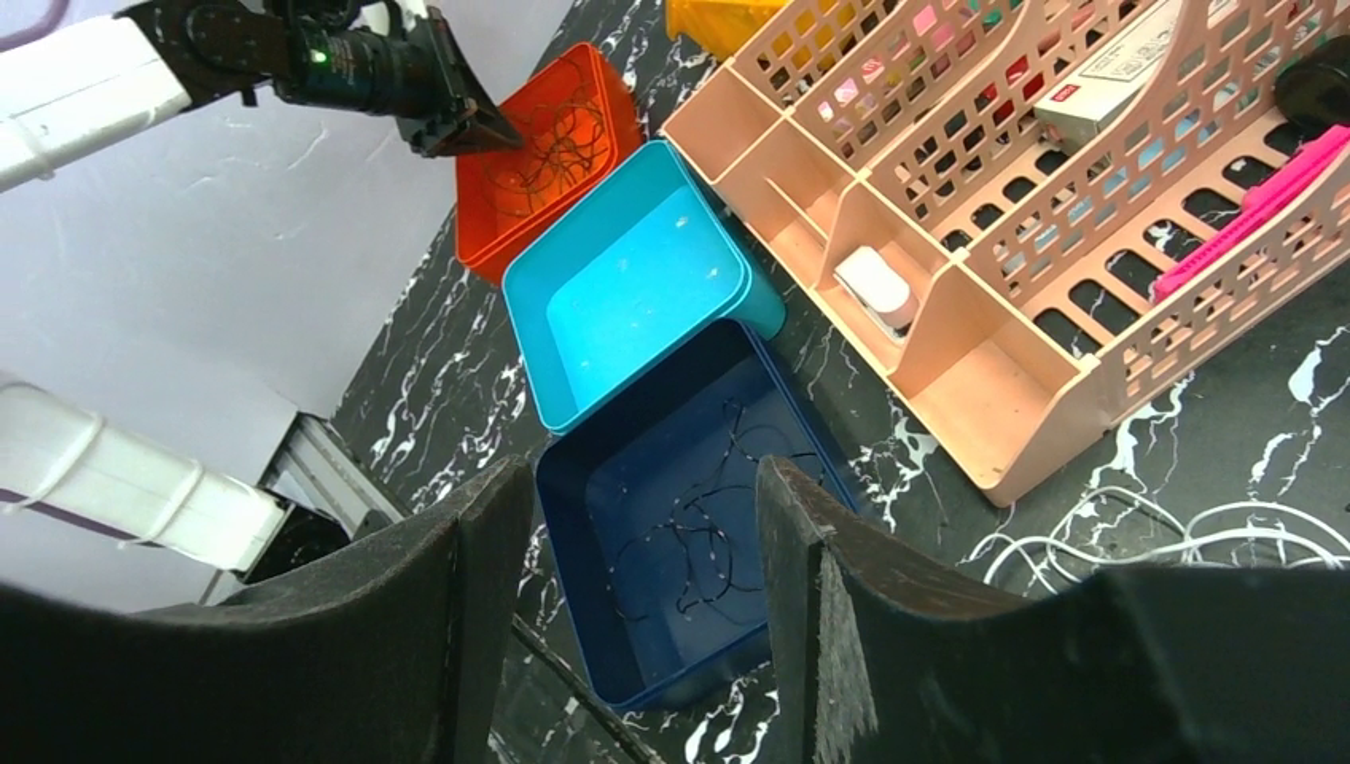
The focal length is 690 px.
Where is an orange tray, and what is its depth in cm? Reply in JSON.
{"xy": [573, 115], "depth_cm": 70.9}
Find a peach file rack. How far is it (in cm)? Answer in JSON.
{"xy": [860, 131], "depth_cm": 46.3}
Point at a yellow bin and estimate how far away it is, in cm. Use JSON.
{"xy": [718, 35], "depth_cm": 58.1}
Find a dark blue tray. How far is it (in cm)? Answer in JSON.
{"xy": [672, 643], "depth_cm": 43.5}
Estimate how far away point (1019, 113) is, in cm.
39.8
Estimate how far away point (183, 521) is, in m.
0.45
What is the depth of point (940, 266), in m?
0.36
